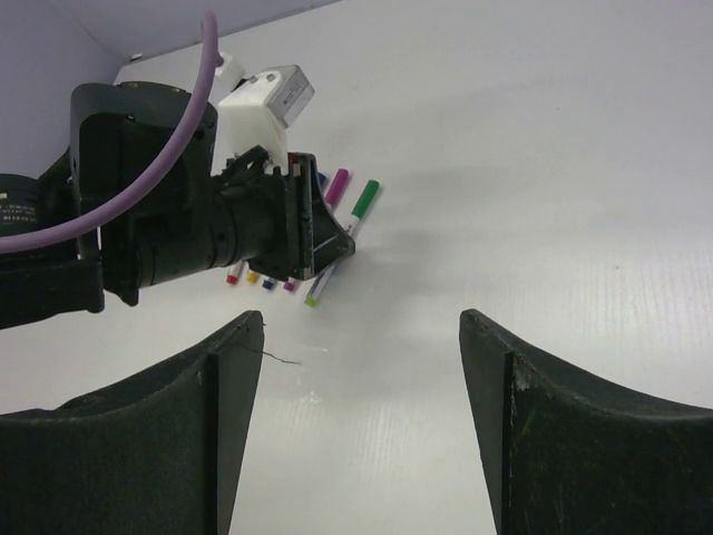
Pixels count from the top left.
> Camera distance of point (150, 331)? Answer in a sentence.
Its depth is about 0.505 m.
> How far from the camera would you say the red pen located at (232, 279) is? Tell me briefly.
Looks like 0.477 m.
> What's the range from the camera to point (191, 187)? Answer in a sentence.
It's 0.242 m away.
> Which has more distance from the camera: point (52, 507) or point (565, 236)? Answer in a sentence.
It's point (565, 236).
